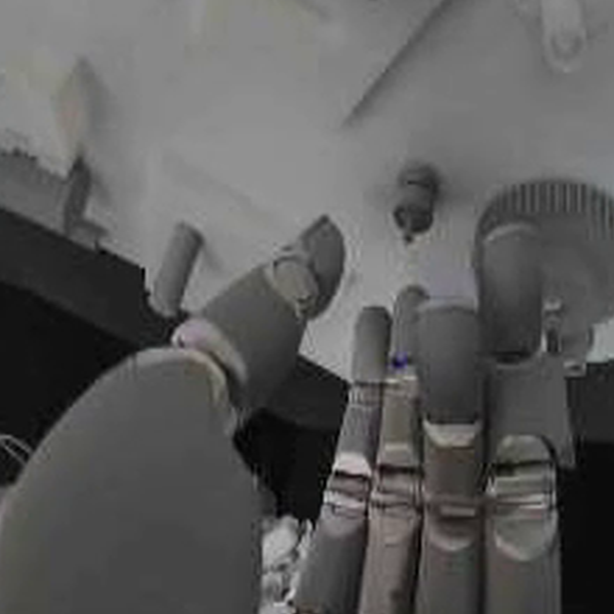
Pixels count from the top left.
The picture puts the surface at (x=54, y=73) at a depth of 12 cm.
Along the camera's viewing axis, the surface at (x=132, y=274) is 32 cm out.
The surface at (x=46, y=60) and the surface at (x=174, y=118) sit about 6 cm from each other.
The range from the camera to the surface at (x=135, y=319) is 46 cm.
Seen from the camera, the surface at (x=174, y=118) lies at a depth of 14 cm.
For the surface at (x=185, y=101) versus the surface at (x=601, y=428), the deeper object is the surface at (x=601, y=428).
